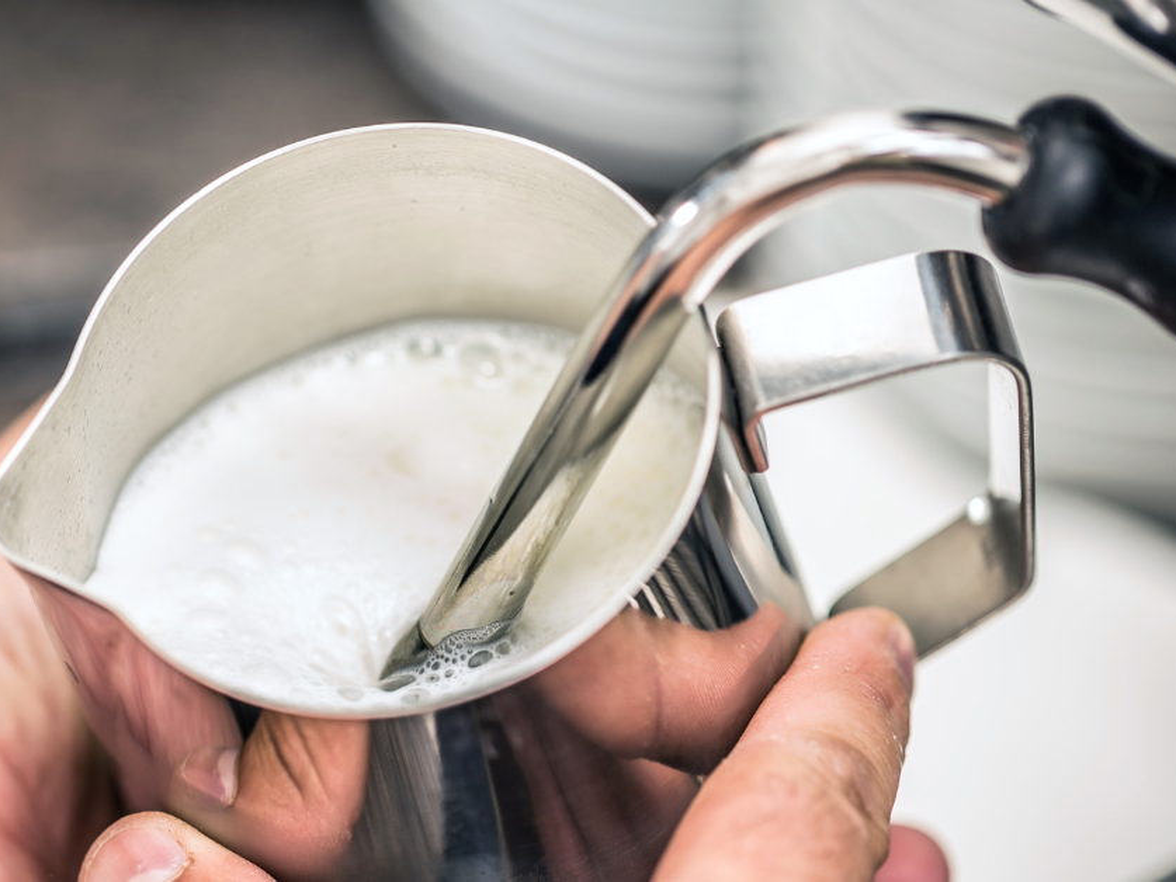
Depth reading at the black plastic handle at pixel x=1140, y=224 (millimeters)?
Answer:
258 mm
